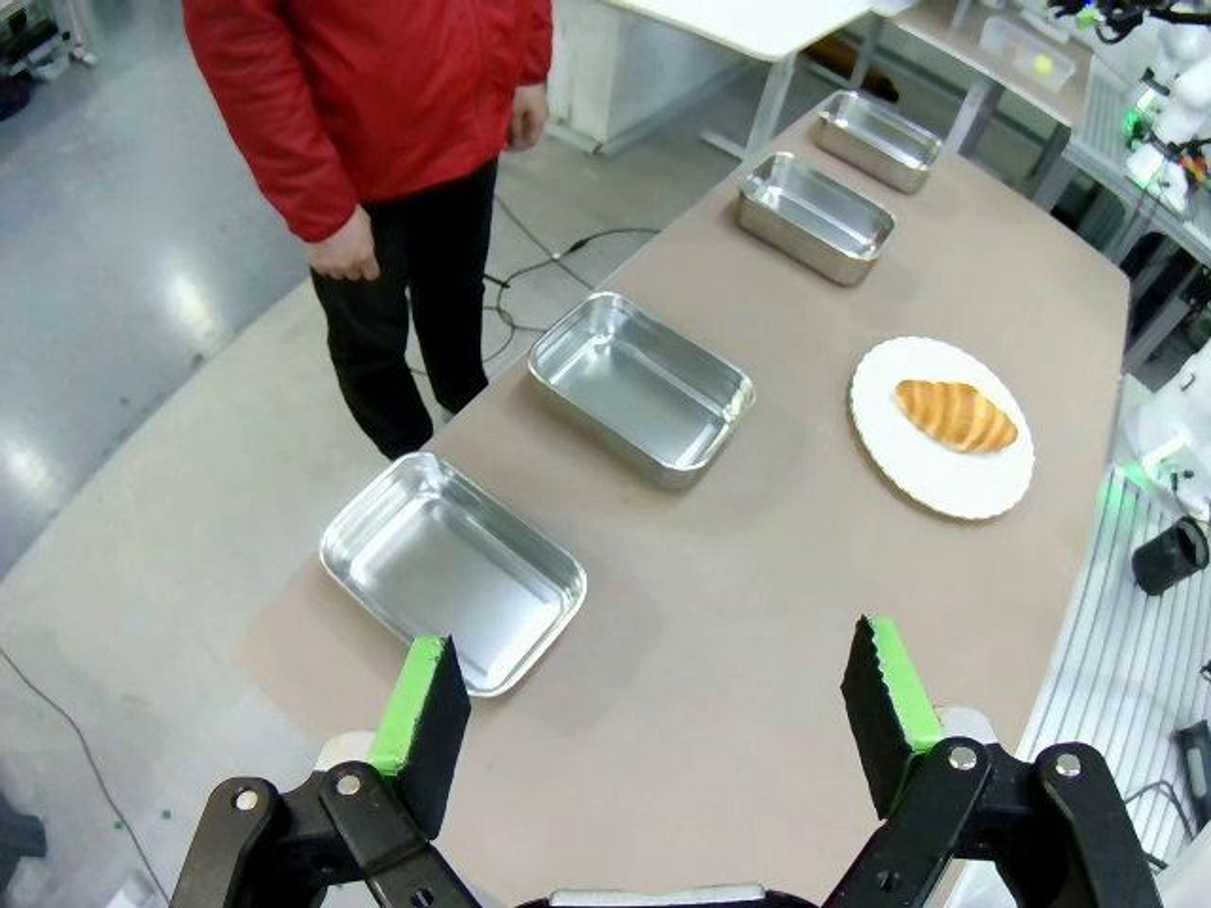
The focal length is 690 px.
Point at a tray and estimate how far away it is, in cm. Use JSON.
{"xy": [426, 549], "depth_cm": 54.6}
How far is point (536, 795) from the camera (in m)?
0.46
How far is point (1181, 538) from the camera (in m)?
0.70
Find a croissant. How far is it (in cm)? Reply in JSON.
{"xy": [948, 411], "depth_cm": 63.8}
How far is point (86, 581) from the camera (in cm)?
133.8
